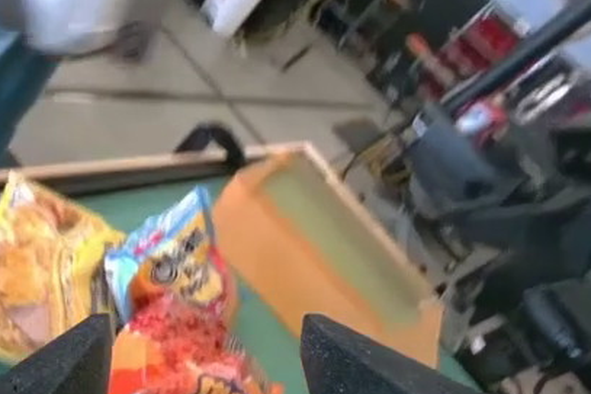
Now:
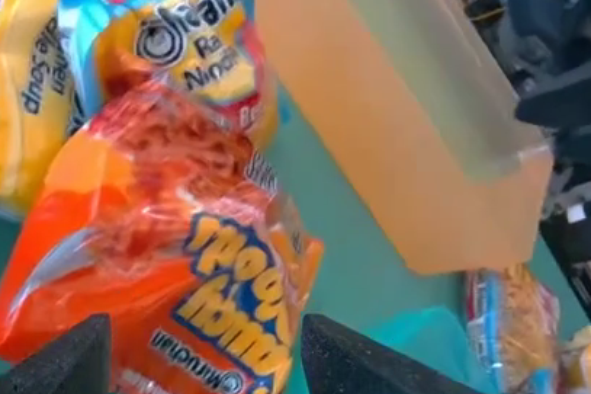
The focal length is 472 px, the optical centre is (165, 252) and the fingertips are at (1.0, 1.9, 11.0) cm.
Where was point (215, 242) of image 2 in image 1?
[212, 392]
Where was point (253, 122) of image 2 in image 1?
[223, 311]
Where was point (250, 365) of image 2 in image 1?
out of view
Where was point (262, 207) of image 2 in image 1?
[237, 366]
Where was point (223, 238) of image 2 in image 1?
[216, 389]
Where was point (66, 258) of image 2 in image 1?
out of view
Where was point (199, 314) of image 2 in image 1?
out of view
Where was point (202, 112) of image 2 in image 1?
[195, 313]
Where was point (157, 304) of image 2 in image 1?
out of view
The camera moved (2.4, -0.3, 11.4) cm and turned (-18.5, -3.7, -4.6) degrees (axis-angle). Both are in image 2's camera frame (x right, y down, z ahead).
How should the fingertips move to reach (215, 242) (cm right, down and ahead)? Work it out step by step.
Same point in image 1: (212, 392)
Lens distortion: small
Without the rotation = (212, 392) rotated by (18.5, 3.7, 4.6) degrees = (236, 241)
Shift in x = 236 − 215 = 21 px
Pixels from centre = 236 − 165 = 71 px
Depth = (focal length × move right − pixels from centre × move ahead) / shift = (472 × 2.4 − 71 × 11.4) / 21 = (1132.8 − 809.4) / 21 = 323.4 / 21 = 15.4 cm
Right of the camera = (x − centre x) × depth / focal length = (215 − 165) × 15.4 / 472 = 1.6 cm
Down from the camera = (y − centre y) × depth / focal length = (242 − 252) × 15.4 / 472 = -0.3 cm
From the fingertips = (right, down, depth) − fingertips = (1.6, -0.3, 15.4) − (1.0, 1.9, 11.0) = (0.6, -2.2, 4.4) cm
Between the fingers? no
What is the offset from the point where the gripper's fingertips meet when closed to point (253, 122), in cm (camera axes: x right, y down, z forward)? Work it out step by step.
Same point in image 1: (223, 311)
Lens distortion: small
Without the rotation = (223, 311) rotated by (18.5, 3.7, 4.6) degrees = (256, 163)
Shift in y = 163 − 122 = 41 px
Pixels from centre = 163 − 252 = -89 px
Depth = (focal length × move down − pixels from centre × move ahead) / shift = (472 × (-0.3) − (-89) × 11.4) / 41 = (-141.6 − (-1014.6)) / 41 = 873 / 41 = 21.3 cm
Right of the camera = (x − centre x) × depth / focal length = (253 − 165) × 21.3 / 472 = 4.0 cm
Down from the camera = (y − centre y) × depth / focal length = (122 − 252) × 21.3 / 472 = -5.9 cm
From the fingertips = (right, down, depth) − fingertips = (4.0, -5.9, 21.3) − (1.0, 1.9, 11.0) = (3.0, -7.8, 10.3) cm
Between the fingers? no
